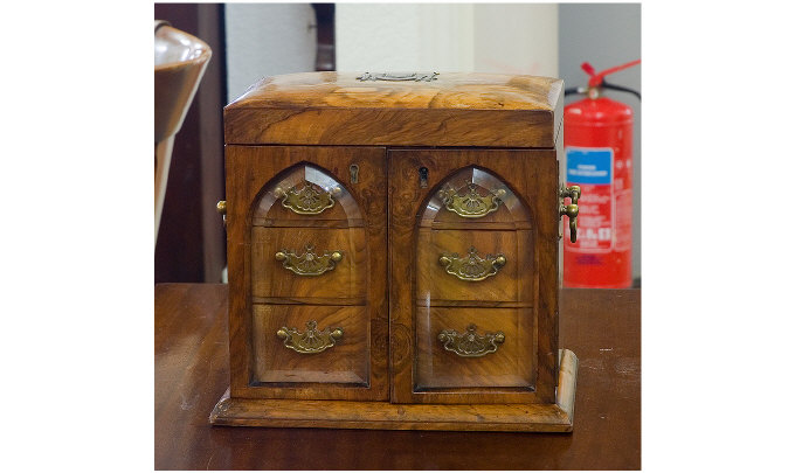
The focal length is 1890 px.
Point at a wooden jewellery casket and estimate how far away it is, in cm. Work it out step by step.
Pixel: (396, 255)
Edges: (382, 76), (410, 426)
Apparent size = sqrt((410 - 382)^2 + (426 - 76)^2) = 351 px
Real size ≈ 33.9 cm
Depth = focal length * real size / apparent size = 1890 * 33.9 / 351 = 182.5 cm
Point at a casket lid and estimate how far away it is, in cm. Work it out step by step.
Pixel: (398, 110)
Edges: (225, 110), (561, 110)
Apparent size = 561 - 225 = 336 px
Real size ≈ 31.9 cm
Depth = focal length * real size / apparent size = 1890 * 31.9 / 336 = 179.4 cm
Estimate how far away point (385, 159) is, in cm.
179.5
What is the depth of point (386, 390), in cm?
184.6
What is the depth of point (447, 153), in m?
1.78
